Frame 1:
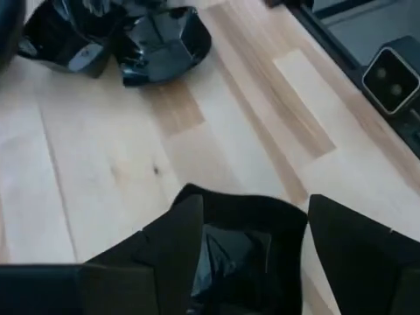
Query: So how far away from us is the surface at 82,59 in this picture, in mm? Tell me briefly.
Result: Roughly 273 mm from the viewpoint.
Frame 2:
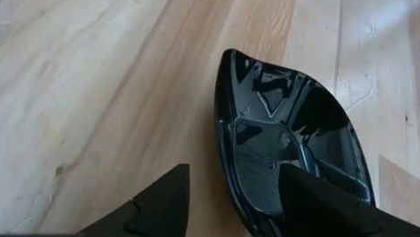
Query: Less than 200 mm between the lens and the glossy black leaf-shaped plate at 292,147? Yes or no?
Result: Yes
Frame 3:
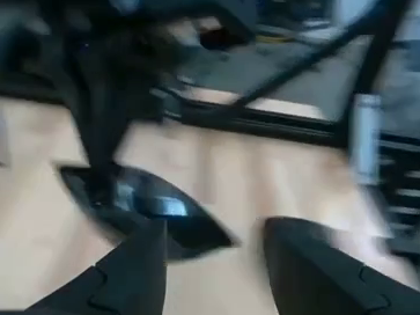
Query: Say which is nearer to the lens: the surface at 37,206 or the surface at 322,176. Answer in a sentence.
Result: That would be the surface at 37,206.
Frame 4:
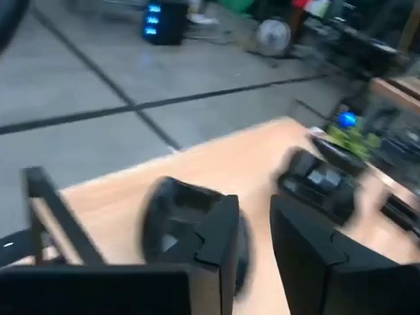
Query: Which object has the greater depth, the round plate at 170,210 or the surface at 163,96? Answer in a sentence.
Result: It would be the surface at 163,96.
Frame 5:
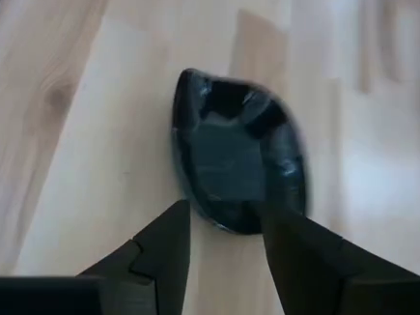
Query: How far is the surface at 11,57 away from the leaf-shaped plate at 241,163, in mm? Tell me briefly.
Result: Somewhere around 134 mm.
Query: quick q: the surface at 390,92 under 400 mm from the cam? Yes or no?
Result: Yes
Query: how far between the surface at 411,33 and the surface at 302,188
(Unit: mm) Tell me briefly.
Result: Looks like 263 mm.
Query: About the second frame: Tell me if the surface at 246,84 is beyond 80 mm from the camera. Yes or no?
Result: Yes
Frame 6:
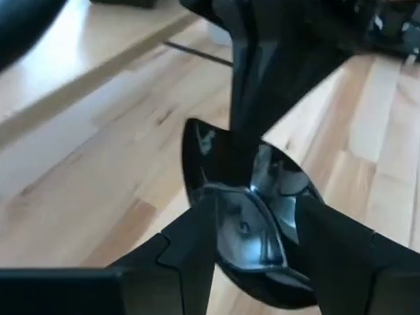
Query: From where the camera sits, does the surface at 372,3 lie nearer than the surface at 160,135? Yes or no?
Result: Yes
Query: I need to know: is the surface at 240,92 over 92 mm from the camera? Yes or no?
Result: Yes
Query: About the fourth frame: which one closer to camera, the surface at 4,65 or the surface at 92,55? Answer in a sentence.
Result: The closer one is the surface at 4,65.
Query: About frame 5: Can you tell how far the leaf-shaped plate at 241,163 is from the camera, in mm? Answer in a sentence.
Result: Its depth is about 175 mm.
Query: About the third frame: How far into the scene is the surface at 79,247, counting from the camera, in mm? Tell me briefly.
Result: Around 390 mm.
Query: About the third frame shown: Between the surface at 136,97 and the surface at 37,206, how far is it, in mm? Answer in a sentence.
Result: I'd say 272 mm.
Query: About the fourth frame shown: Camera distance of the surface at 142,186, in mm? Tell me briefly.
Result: 270 mm or so.
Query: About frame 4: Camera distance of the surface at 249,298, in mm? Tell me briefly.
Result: Close to 212 mm.
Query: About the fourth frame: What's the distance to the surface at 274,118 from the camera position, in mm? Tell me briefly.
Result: Somewhere near 2734 mm.
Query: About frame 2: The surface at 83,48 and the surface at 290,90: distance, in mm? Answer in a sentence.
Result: That's roughly 94 mm.
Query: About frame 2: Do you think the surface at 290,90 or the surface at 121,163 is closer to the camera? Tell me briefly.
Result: the surface at 121,163
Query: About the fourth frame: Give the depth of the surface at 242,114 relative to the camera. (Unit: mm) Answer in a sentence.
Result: The surface at 242,114 sits about 2623 mm away.
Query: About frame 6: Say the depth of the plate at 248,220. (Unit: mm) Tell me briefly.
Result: Approximately 134 mm.
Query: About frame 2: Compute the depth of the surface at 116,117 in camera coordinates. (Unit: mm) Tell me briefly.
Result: 119 mm.
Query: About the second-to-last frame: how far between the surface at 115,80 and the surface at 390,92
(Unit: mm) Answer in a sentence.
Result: I get 243 mm.
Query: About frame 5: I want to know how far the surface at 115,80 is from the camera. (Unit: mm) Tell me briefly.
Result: About 179 mm from the camera.
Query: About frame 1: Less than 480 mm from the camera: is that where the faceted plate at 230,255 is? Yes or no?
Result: Yes
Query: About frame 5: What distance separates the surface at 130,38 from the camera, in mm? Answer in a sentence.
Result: The camera is 190 mm from the surface at 130,38.
